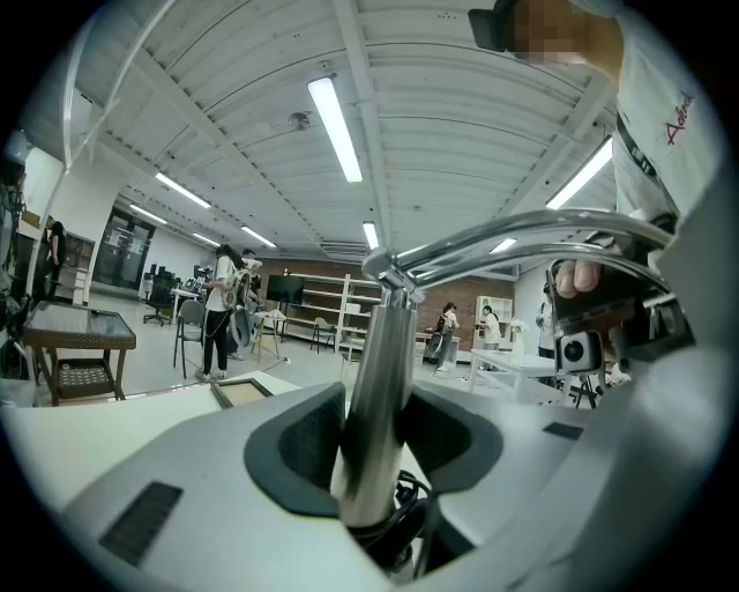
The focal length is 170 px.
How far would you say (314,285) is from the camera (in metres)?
4.658

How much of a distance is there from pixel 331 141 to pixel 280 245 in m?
3.921

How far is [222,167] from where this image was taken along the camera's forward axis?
1.917m

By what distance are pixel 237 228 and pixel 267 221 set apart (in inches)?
37.38

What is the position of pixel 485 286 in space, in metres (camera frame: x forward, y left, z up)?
(4.326, -3.364, 0.177)

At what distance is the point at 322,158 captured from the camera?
1922 millimetres

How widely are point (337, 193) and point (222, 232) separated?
4.028 meters

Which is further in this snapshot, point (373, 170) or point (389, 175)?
point (389, 175)

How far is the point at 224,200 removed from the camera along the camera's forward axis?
2860mm

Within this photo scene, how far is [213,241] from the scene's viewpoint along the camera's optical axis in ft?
13.248

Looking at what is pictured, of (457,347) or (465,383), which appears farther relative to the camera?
(457,347)

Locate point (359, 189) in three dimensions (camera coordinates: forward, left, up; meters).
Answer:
(2.483, 0.094, 1.615)

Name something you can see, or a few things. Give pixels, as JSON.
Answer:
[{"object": "small wooden table", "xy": [75, 341]}]

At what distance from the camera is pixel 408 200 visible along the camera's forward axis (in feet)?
8.405

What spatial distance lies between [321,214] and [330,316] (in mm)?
2466

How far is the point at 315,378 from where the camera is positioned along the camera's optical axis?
217.5 centimetres

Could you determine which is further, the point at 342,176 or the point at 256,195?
the point at 256,195

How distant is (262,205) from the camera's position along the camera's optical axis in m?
3.086
